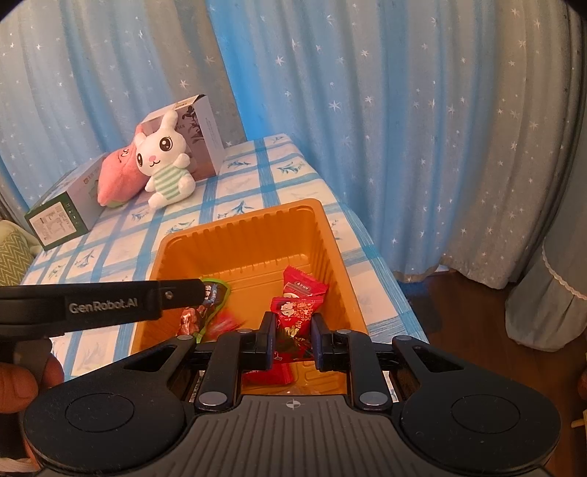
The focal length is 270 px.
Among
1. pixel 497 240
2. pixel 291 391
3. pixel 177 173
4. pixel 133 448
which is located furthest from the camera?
pixel 497 240

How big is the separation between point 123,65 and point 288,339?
95.1 cm

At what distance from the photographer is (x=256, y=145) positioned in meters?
0.712

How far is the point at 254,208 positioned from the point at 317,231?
188 mm

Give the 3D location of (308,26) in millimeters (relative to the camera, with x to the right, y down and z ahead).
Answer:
(40, -582, 522)

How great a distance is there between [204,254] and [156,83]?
69.4cm

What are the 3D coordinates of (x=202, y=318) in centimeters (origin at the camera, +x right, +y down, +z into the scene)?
(-10.0, 7.1, 29.0)

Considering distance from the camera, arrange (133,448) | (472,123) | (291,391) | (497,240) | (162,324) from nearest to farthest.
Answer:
(133,448), (291,391), (162,324), (472,123), (497,240)

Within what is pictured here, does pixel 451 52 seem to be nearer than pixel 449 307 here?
Yes

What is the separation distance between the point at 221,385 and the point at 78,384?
0.134 feet

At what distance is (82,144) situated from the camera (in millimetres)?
734

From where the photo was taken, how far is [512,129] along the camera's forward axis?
0.630 metres

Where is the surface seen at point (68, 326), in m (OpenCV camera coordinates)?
(-0.090, 0.029, 0.080)

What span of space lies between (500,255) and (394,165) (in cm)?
66.7

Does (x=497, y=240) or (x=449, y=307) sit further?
(x=449, y=307)

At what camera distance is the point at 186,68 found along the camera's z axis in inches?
22.45

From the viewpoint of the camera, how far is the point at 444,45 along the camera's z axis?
20.26 inches

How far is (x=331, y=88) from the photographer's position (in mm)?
649

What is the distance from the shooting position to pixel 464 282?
1.142 metres

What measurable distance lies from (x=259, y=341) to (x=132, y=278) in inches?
15.50

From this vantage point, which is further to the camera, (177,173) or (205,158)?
(205,158)

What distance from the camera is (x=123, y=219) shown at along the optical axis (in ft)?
1.833

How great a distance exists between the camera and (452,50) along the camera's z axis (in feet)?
1.696
